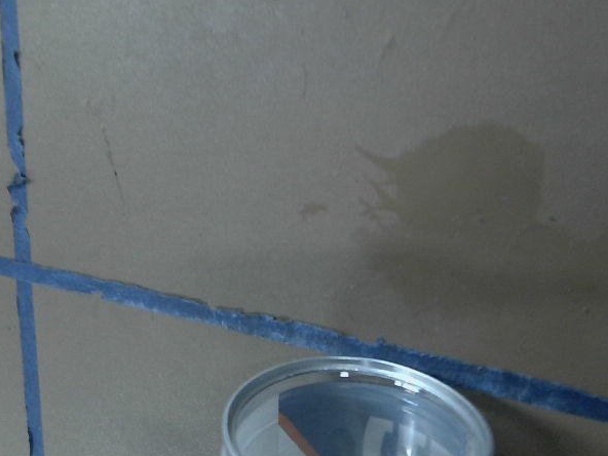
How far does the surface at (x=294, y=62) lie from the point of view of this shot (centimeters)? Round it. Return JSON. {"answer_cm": 16}
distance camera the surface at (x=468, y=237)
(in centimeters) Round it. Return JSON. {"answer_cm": 15}
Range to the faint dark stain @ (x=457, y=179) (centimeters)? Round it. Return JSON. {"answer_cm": 15}
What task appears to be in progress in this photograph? Unclear; no definite action is visible
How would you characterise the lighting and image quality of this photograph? The lighting is dim and the image looks somewhat soft and muted.
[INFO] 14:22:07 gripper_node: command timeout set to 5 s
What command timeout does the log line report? 5 s
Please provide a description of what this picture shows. A brownish-grey surface with dark stains is crossed by strips of worn blue tape, and a round, shiny-rimmed object is partly visible at the bottom edge.
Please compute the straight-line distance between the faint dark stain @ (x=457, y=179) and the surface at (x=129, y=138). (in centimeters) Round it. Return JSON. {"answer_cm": 13}
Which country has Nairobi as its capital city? Kenya
